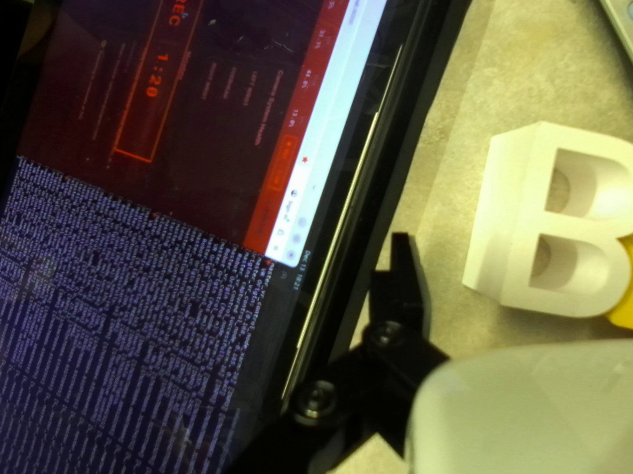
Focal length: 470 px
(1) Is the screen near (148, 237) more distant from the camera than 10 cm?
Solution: yep
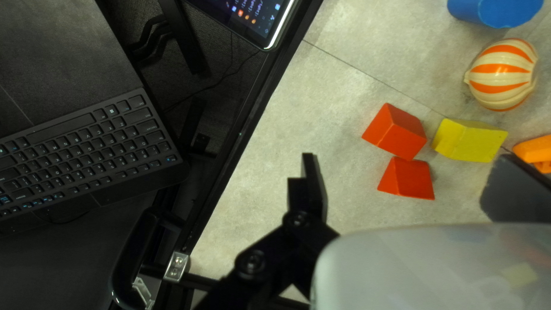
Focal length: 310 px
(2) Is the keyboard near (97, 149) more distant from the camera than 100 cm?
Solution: nope
